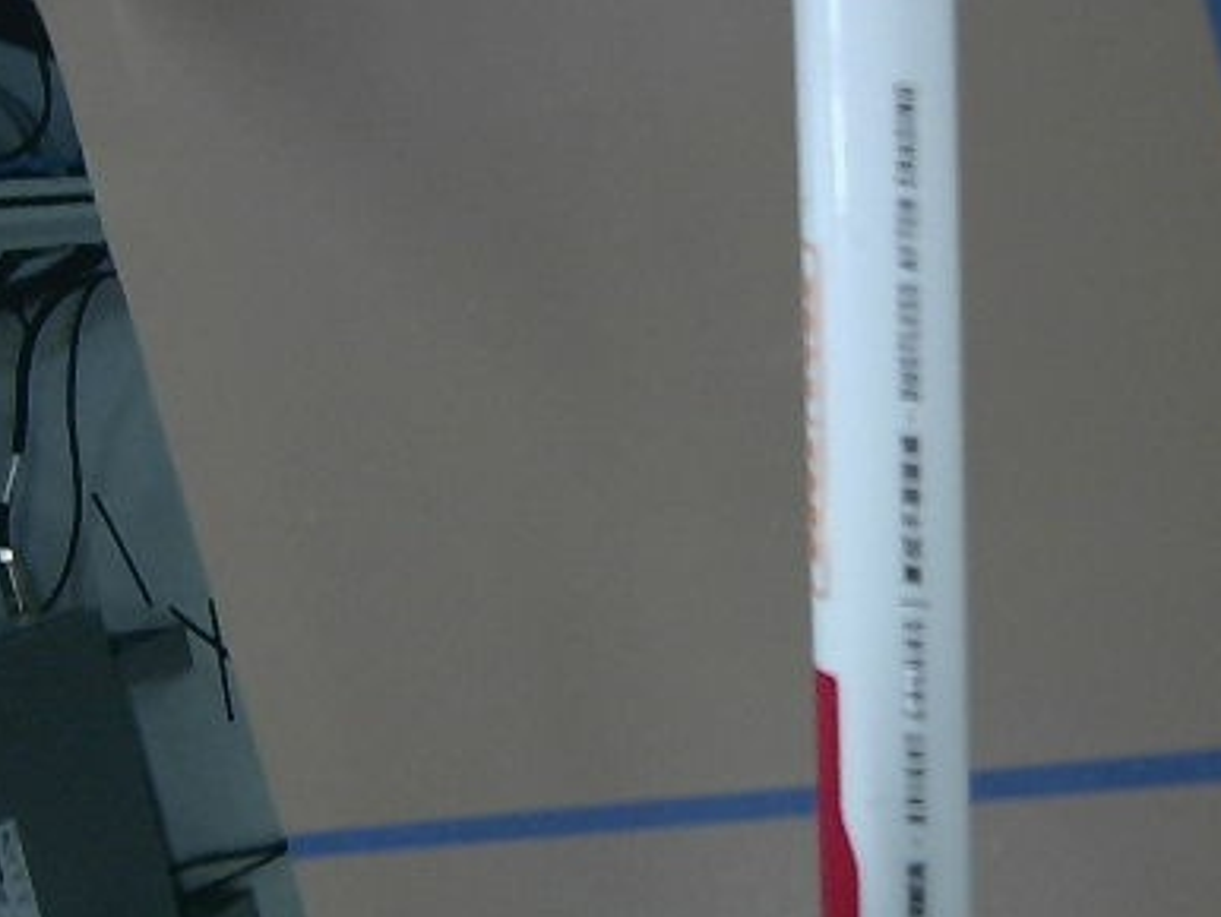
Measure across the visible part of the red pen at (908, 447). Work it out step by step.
True size ≈ 1.3 cm
Edge pixels: (809, 449), (964, 446)
Size in the image = sqrt((964 - 809)^2 + (449 - 446)^2) = 155 px
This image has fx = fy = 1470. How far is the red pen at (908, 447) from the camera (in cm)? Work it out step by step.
Distance from the camera = focal length * true size / size in the image = 1470 * 1.3 / 155 = 12.3 cm
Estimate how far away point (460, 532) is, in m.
0.487
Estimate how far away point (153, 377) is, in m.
0.520
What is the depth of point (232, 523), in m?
0.521
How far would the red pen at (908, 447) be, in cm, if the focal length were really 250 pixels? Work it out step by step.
Distance from the camera = focal length * true size / size in the image = 250 * 1.3 / 155 = 2.1 cm
